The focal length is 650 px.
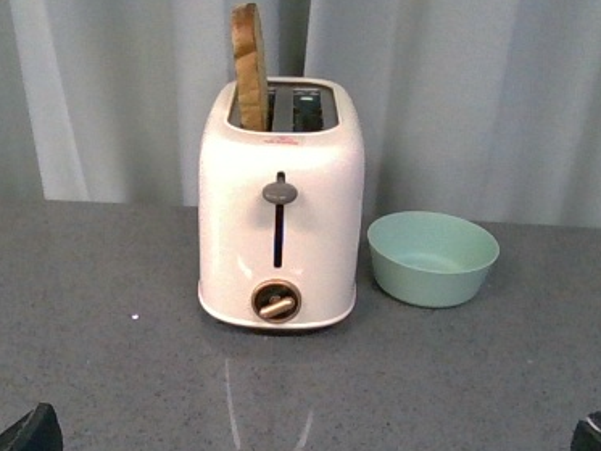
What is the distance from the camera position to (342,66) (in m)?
0.682

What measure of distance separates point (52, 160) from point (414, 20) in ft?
1.405

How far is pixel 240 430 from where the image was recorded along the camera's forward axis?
431mm

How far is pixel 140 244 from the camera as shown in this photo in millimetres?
679

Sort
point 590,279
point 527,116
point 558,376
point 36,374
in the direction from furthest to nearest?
1. point 527,116
2. point 590,279
3. point 558,376
4. point 36,374

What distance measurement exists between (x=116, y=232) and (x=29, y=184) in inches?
6.44

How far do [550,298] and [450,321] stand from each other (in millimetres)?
114

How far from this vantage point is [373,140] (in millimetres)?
740

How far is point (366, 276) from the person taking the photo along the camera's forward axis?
0.637m

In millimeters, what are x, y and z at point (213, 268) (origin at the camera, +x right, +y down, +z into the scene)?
(-69, 34, 509)

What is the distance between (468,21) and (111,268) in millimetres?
427

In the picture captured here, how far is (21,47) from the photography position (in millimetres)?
681

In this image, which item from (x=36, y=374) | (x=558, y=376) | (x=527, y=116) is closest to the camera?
(x=36, y=374)

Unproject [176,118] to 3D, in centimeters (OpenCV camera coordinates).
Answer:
(-14.0, -11.9, 73.0)

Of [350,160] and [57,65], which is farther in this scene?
[57,65]

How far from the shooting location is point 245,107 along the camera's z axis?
52.3 centimetres

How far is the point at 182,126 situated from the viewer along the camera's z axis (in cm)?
72.0

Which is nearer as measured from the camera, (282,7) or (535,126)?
(282,7)

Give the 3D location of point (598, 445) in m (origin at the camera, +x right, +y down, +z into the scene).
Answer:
(0.043, 0.032, 0.094)

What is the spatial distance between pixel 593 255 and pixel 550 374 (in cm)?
24.8

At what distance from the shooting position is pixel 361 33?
2.214ft

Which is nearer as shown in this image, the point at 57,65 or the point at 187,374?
the point at 187,374

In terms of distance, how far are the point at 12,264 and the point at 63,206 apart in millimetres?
145
